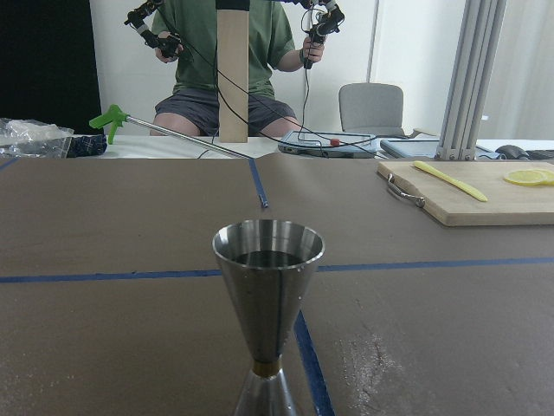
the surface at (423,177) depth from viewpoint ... 24.3 in.
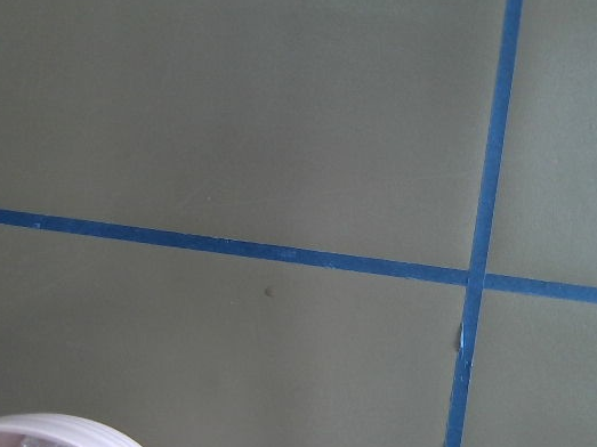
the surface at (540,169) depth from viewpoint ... 13.2 in.
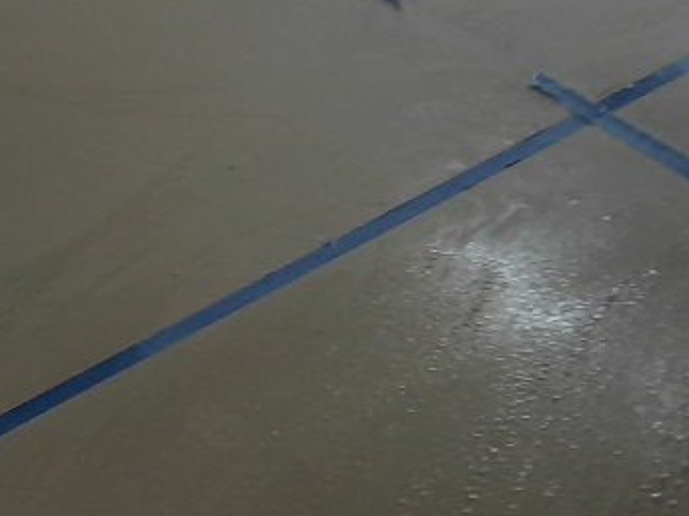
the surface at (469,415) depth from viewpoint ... 12.4 in.
